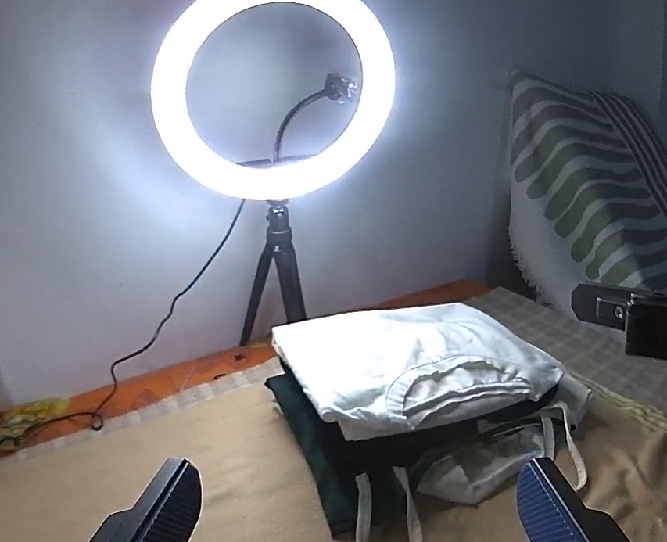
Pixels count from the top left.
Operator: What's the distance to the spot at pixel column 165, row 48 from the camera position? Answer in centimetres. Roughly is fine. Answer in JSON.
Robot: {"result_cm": 38}
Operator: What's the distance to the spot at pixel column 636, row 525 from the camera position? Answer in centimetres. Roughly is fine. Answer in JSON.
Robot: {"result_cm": 29}
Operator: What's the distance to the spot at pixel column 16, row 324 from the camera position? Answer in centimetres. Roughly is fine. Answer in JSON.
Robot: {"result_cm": 44}
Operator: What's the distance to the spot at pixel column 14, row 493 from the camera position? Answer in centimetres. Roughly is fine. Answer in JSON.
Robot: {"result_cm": 34}
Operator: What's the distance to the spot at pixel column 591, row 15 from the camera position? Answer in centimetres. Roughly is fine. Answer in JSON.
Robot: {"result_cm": 77}
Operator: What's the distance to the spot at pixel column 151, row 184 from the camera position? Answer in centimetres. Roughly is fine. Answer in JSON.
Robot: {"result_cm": 48}
